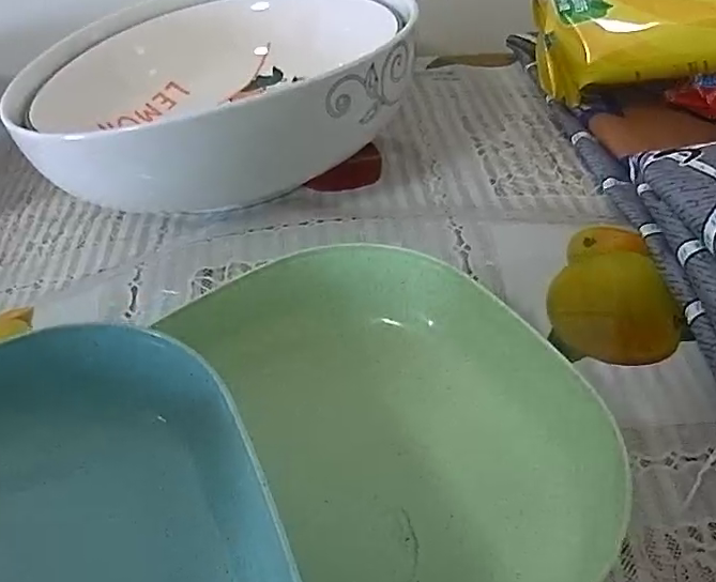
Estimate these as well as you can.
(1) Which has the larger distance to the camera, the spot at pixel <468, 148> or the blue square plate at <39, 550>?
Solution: The spot at pixel <468, 148>.
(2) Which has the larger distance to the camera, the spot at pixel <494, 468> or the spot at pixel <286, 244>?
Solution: The spot at pixel <286, 244>.
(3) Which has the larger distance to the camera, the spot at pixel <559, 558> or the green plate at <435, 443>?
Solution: The green plate at <435, 443>.
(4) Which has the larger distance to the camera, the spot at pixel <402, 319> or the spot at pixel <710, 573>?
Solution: The spot at pixel <402, 319>.
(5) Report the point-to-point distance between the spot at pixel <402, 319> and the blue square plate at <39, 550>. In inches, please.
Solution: 5.2 inches.
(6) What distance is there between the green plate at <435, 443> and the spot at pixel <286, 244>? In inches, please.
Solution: 4.3 inches.
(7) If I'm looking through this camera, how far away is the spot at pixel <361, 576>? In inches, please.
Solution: 6.4 inches.
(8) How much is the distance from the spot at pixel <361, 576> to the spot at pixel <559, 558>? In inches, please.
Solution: 2.1 inches.
